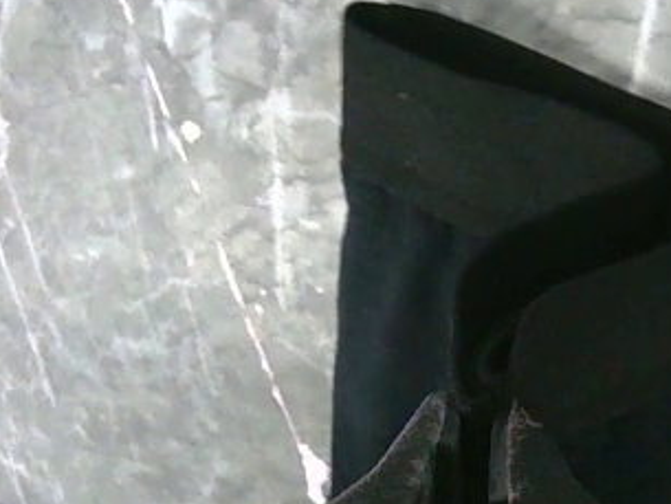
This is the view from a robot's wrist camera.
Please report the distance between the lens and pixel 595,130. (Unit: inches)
about 7.3 inches
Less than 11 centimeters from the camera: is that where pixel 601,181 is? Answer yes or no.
no
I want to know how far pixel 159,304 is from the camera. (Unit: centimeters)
about 36.9 centimeters
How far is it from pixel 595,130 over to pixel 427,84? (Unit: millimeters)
about 41 millimeters
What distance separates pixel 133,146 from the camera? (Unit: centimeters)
about 32.6 centimeters
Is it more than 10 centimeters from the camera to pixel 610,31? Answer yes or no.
yes
